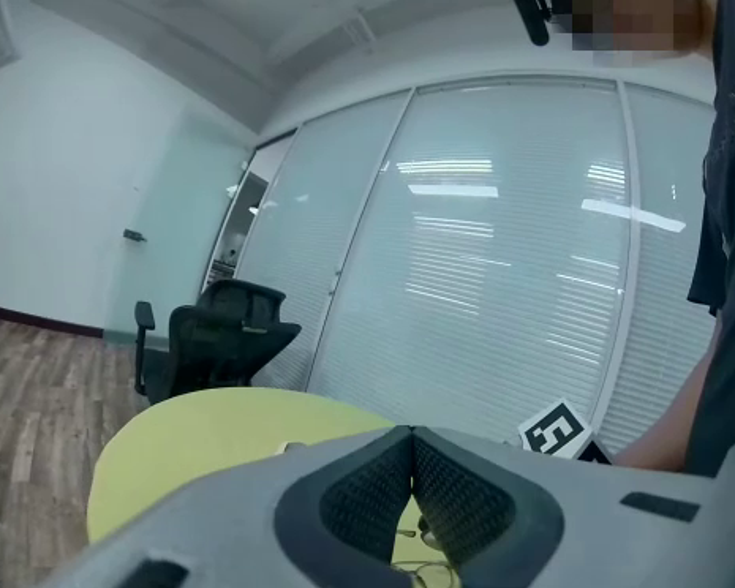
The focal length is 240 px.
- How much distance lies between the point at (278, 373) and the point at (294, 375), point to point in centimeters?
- 14.7 cm
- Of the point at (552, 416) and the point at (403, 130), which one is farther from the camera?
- the point at (403, 130)
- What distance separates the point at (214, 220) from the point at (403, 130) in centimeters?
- 221.1 cm
